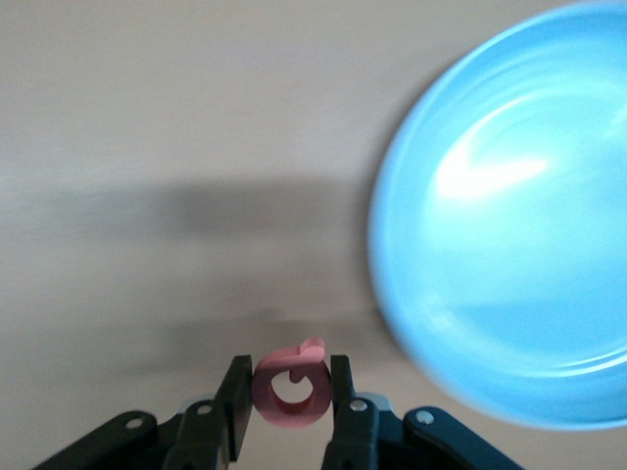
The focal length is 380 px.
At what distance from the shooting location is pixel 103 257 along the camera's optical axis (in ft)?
0.69

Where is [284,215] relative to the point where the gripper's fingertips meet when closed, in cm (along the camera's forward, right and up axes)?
(4.0, -0.6, 7.1)

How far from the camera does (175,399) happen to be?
0.22 m

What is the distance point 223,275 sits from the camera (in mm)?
210

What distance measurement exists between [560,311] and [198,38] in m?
0.24

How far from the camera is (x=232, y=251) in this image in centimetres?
20.8

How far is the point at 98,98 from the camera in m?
0.20

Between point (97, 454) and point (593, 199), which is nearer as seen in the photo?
point (97, 454)

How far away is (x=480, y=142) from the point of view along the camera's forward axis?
0.622ft

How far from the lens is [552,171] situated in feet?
0.62

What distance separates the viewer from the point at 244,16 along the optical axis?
19.2 cm

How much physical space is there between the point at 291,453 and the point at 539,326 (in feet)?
0.52

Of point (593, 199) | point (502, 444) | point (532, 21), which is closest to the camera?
point (532, 21)

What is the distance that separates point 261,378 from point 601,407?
17.6cm

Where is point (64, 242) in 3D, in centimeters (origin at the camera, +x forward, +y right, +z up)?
(21.1, -14.1, -0.3)

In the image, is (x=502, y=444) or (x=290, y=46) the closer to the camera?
(x=290, y=46)

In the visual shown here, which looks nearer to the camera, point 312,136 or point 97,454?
point 97,454

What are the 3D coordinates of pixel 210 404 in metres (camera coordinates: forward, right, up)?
(0.118, -0.033, -0.053)

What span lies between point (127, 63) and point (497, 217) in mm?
208

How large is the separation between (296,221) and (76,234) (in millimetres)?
123

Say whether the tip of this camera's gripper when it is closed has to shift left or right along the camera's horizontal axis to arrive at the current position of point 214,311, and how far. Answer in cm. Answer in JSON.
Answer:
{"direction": "left", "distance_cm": 4.6}

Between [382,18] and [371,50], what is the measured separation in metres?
0.02

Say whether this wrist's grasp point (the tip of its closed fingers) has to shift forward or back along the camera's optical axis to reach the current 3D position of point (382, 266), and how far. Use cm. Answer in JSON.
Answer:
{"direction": "forward", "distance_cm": 2.5}

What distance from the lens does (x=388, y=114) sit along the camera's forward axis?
0.639 ft

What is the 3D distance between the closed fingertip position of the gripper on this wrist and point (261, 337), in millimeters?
54

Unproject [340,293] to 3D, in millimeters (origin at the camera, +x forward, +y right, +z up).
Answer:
(208, 13, -31)

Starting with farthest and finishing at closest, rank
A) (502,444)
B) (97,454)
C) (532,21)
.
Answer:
(502,444) → (532,21) → (97,454)
